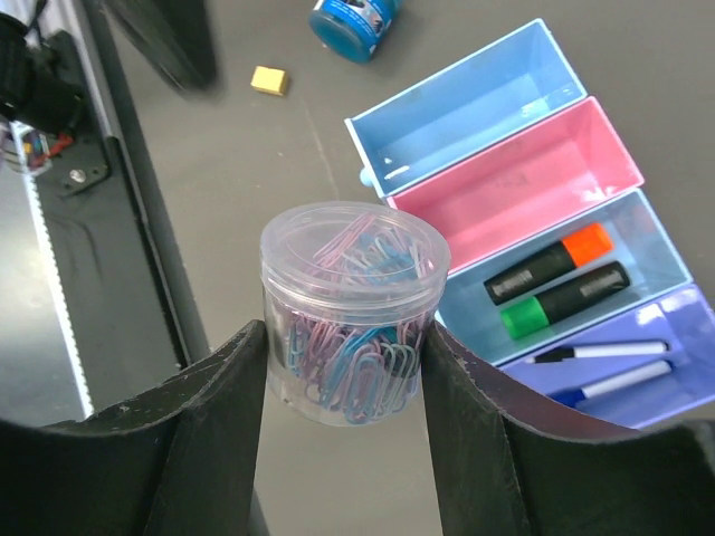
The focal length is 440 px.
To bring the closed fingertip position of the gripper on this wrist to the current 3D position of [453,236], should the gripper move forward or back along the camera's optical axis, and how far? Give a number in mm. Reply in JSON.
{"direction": "forward", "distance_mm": 249}

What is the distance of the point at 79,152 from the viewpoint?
1.643 feet

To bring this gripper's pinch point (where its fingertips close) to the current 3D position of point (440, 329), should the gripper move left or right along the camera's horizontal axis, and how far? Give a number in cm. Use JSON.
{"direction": "right", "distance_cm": 2.9}

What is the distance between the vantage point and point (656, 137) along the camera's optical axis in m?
0.37

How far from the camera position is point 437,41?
0.42m

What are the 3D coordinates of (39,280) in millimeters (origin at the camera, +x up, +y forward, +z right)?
(-11, 511, -375)

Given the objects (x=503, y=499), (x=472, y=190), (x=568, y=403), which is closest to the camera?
(x=503, y=499)

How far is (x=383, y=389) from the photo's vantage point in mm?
135

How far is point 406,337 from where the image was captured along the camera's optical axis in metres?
0.13

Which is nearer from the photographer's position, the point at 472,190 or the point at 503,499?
the point at 503,499

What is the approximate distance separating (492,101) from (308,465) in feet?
1.25

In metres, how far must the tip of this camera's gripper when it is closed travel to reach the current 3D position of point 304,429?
0.31

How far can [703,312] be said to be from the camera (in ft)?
0.95

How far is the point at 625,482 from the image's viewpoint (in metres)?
0.04

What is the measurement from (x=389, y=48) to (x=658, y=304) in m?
0.34

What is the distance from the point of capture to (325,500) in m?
0.41

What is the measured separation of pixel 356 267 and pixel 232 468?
6.1 cm

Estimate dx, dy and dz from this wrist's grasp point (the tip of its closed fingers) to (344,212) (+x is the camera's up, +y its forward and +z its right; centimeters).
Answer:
(4.1, 0.2, -0.1)

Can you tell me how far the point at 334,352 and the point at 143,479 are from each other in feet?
0.24

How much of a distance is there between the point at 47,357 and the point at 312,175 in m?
0.37

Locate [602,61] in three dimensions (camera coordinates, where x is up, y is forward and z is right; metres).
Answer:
(0.185, 0.381, 0.216)

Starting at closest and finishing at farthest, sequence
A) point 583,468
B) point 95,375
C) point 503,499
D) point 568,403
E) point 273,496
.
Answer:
point 583,468 < point 503,499 < point 568,403 < point 273,496 < point 95,375

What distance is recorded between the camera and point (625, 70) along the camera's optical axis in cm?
37.6

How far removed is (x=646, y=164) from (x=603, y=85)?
0.08 m

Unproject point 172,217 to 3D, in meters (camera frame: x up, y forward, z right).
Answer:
(0.060, 0.477, -0.202)

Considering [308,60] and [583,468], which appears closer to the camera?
[583,468]

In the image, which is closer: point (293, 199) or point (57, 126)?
point (293, 199)
